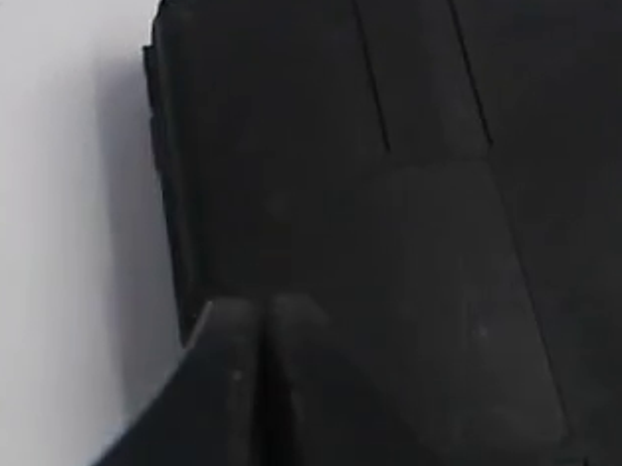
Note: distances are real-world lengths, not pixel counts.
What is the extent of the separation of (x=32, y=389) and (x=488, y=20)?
0.697 feet

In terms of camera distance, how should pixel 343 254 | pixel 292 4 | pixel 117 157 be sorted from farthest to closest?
pixel 117 157 > pixel 292 4 > pixel 343 254

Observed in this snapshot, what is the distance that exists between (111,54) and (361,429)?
1.086 feet

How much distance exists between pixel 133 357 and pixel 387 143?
0.392ft

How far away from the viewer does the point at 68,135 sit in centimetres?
37.9

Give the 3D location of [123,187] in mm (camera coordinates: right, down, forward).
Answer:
(-73, -18, 376)

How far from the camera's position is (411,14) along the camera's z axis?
1.169ft

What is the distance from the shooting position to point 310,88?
339mm

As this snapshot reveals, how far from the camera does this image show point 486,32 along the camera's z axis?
14.17 inches

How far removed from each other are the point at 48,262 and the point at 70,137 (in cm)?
5.2

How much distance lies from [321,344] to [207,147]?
0.227m

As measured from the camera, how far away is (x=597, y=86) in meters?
0.361

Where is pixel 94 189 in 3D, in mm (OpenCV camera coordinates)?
(-84, -17, 374)

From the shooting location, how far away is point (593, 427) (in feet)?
1.043

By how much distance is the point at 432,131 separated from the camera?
34.2 centimetres

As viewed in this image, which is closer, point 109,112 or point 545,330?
point 545,330

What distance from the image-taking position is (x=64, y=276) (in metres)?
0.361

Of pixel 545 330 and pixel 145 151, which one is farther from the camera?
pixel 145 151

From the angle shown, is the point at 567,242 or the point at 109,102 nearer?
the point at 567,242

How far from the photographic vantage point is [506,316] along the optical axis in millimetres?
324

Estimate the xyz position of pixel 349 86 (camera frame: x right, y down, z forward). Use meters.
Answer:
(0.014, -0.052, 0.342)

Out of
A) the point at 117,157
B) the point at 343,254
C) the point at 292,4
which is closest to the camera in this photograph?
the point at 343,254

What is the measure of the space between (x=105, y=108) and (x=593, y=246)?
0.192 metres
